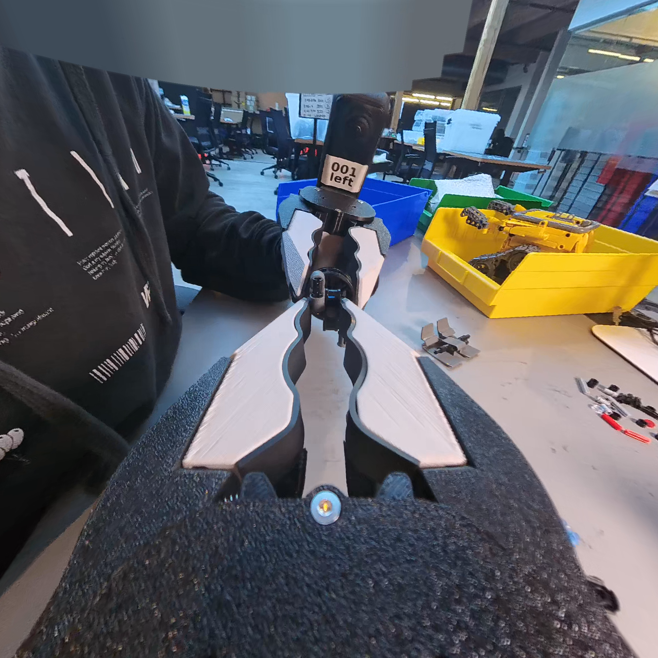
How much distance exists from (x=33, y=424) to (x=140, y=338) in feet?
0.250

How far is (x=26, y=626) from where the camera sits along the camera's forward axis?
0.129 meters

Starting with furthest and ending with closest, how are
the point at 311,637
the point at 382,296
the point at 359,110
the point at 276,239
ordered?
the point at 382,296 → the point at 276,239 → the point at 359,110 → the point at 311,637

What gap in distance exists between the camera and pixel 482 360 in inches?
12.48

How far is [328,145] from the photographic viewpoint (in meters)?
0.237

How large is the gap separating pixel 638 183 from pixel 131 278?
18.338 feet

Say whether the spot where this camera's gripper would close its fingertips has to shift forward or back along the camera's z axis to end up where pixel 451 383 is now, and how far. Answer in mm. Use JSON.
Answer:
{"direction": "back", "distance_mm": 68}

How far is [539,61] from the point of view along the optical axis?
496.5cm

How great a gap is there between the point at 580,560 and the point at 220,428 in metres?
0.236

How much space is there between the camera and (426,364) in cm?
9.1

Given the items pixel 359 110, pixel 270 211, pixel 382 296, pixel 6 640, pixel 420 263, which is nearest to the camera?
pixel 6 640

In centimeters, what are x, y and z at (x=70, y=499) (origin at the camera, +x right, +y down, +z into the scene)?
(-16.1, 10.6, 17.2)

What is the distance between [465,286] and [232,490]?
427 millimetres

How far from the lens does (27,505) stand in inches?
5.97

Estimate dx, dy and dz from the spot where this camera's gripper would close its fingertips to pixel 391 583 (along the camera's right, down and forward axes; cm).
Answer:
(1.0, 5.4, -11.0)

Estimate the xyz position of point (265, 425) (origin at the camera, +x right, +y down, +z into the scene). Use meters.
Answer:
(-0.016, 0.025, 0.071)

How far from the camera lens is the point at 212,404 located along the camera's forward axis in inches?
3.02

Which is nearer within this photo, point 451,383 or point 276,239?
point 451,383

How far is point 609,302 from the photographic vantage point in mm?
418

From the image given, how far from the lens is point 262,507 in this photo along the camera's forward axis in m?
0.051

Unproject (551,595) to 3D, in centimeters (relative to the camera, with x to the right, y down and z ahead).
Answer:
(3.4, 4.0, 4.2)

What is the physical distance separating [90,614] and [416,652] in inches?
1.81

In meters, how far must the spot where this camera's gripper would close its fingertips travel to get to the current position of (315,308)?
0.015

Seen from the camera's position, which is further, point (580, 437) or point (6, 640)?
point (580, 437)

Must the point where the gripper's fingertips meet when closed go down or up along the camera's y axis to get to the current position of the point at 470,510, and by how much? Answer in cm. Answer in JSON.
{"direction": "down", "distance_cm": 5.0}

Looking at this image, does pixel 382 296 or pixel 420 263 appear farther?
pixel 420 263

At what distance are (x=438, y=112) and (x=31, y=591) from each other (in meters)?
5.110
